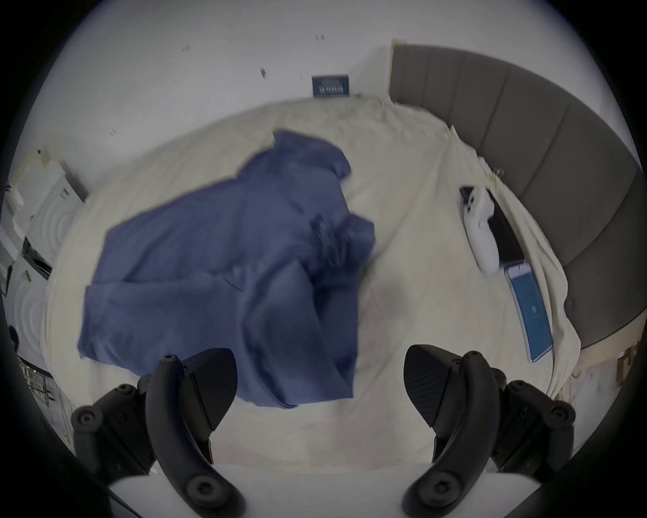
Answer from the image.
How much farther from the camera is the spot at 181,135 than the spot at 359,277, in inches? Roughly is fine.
19 in
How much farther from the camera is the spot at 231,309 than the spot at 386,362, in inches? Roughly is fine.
1 in
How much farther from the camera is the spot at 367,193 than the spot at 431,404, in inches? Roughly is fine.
9 in
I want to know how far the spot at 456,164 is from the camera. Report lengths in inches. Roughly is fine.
12 in
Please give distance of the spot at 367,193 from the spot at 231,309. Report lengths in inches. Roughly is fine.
10 in
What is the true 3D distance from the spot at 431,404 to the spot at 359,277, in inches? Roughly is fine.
6 in
